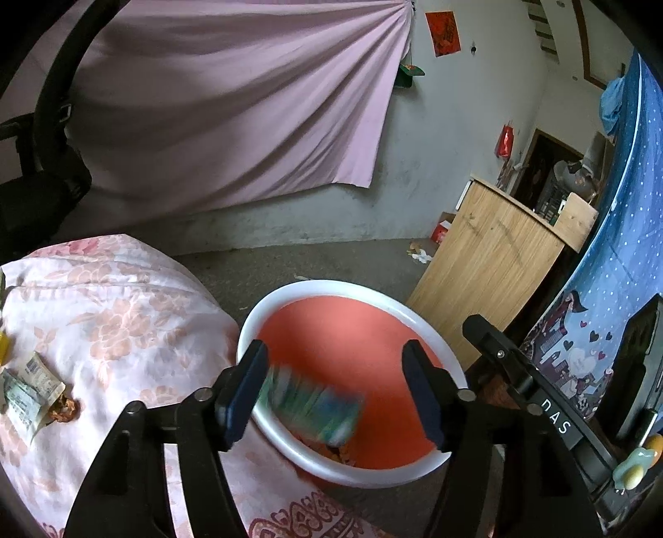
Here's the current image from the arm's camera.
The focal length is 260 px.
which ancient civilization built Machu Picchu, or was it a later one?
Machu Picchu was built by the Inca in the 15th century, so it isn't ancient.
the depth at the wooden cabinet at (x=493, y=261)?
0.739 m
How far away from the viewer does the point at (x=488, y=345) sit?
0.135 m
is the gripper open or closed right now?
The gripper is open.
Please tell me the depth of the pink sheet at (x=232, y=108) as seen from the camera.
0.705 m
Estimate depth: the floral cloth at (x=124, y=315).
0.161 m
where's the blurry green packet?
It's in the red basin with the white rim.
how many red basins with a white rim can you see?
Just one
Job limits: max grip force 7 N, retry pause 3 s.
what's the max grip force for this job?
7 N
